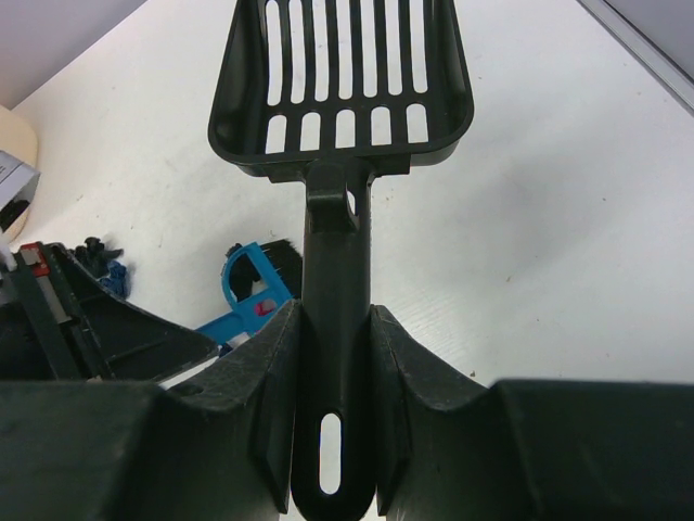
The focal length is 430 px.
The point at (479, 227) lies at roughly 33.5 centimeters from the camera.
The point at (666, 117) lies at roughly 30.8 centimeters from the camera.
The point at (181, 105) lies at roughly 47.4 centimeters from the camera.
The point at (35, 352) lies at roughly 21.5 centimeters from the camera.
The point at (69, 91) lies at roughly 54.6 centimeters from the camera.
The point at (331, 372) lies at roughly 12.1 centimeters from the camera.
